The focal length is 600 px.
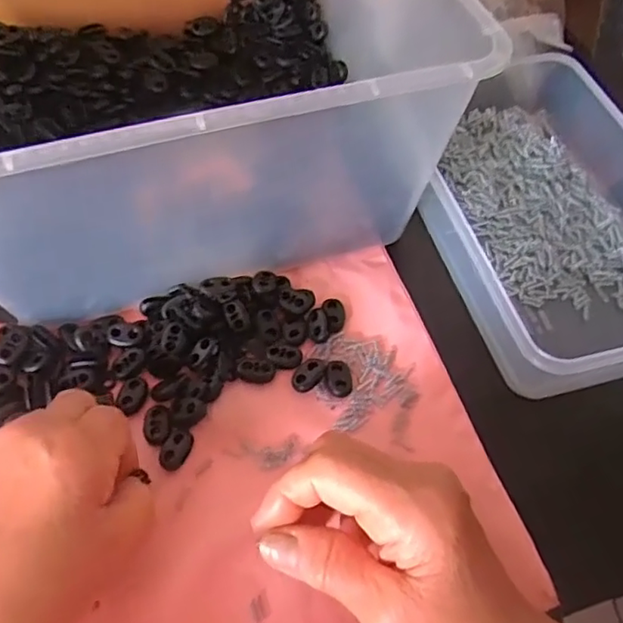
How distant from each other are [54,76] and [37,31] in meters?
0.037

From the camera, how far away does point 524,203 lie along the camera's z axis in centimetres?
39.6

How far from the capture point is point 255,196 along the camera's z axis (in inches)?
15.30

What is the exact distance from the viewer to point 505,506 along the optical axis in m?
0.297

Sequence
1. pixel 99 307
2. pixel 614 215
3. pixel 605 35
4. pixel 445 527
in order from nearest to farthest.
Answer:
pixel 445 527 → pixel 99 307 → pixel 614 215 → pixel 605 35

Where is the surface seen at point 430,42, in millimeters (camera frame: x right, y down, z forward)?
(66, -150, 333)

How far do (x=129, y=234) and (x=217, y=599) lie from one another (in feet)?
0.713

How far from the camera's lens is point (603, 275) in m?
0.369

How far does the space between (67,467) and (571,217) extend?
333 millimetres

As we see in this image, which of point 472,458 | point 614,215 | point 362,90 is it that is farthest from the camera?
point 614,215

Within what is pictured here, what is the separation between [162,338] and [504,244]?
22.2cm

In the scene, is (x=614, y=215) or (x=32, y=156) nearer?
(x=32, y=156)

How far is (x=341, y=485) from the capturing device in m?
0.231

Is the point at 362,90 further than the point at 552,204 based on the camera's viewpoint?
No

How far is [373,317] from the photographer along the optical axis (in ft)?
1.182

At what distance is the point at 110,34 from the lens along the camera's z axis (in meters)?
0.453

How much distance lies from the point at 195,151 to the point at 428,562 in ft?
0.970

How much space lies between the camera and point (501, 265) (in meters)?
0.376

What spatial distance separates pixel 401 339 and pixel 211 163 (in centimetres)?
17.2

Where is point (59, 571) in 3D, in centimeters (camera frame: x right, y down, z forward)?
(-8.9, 9.2, 21.1)

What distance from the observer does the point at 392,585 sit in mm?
214

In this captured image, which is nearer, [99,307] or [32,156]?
[32,156]

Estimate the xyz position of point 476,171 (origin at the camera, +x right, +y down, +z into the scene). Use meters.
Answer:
(0.114, -0.097, 0.410)
